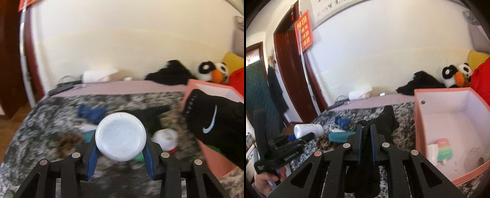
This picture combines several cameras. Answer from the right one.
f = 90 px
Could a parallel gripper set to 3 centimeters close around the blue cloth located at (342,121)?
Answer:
Nope
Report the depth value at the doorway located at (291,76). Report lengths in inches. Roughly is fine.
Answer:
Close to 52 inches.
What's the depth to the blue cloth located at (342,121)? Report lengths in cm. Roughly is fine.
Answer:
I'd estimate 46 centimeters.
